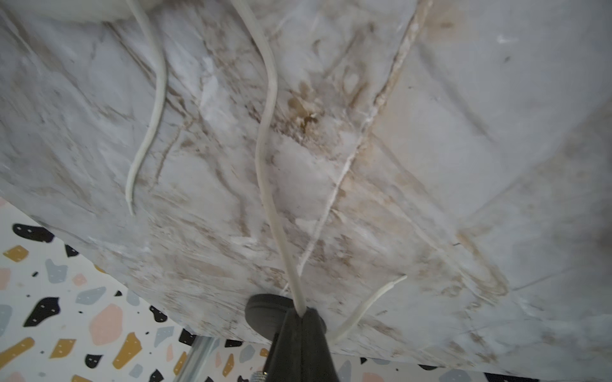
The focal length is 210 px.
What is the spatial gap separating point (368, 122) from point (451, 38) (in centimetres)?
4.2

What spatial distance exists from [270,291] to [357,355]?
0.160m

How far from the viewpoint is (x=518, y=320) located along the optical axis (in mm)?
172

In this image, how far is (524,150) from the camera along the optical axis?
3.95 inches

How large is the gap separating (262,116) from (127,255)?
0.306 meters

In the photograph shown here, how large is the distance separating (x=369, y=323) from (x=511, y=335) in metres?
0.120

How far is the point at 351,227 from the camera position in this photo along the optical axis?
0.158 meters

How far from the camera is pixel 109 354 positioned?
385 mm

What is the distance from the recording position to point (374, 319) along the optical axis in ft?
0.747

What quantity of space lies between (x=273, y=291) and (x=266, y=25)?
9.15 inches

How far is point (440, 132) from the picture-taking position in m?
0.105

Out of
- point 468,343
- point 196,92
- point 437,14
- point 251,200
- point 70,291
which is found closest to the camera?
point 437,14

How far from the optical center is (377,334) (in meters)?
0.246

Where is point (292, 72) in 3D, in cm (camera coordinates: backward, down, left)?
(-10.6, -5.9, 0.5)

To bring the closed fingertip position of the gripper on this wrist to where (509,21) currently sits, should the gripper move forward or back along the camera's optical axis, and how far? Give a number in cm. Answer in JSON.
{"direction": "back", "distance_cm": 1.7}

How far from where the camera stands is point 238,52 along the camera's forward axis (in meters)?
0.107

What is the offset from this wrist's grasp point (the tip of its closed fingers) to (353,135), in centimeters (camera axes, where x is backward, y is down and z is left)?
(-2.1, -8.3, -2.8)

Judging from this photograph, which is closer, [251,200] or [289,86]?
[289,86]

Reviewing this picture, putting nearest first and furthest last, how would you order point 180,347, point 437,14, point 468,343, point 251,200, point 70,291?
1. point 437,14
2. point 251,200
3. point 468,343
4. point 70,291
5. point 180,347

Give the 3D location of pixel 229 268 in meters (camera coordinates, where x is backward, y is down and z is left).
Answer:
(-0.242, 0.074, 0.082)

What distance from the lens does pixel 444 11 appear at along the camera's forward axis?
0.264ft

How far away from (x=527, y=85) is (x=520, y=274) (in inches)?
4.76

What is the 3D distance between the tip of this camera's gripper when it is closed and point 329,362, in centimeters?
3.1

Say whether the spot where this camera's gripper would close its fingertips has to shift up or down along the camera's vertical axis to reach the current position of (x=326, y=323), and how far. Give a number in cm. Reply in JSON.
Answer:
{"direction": "down", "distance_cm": 9.2}

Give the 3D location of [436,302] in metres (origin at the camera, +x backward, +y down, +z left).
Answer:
(-0.185, 0.084, -0.116)

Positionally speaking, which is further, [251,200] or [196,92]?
[251,200]

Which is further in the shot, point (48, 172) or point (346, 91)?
point (48, 172)
